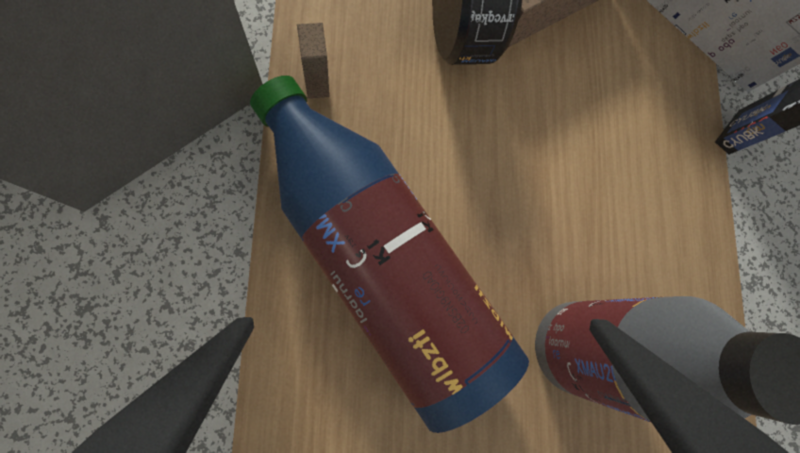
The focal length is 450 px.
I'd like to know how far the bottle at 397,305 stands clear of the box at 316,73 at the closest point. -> Approximately 7 millimetres.
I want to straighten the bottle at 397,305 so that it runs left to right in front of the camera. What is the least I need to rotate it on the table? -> Approximately 55°.
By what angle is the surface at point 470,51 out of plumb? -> Approximately 3°.
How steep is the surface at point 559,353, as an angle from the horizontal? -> Approximately 90°.
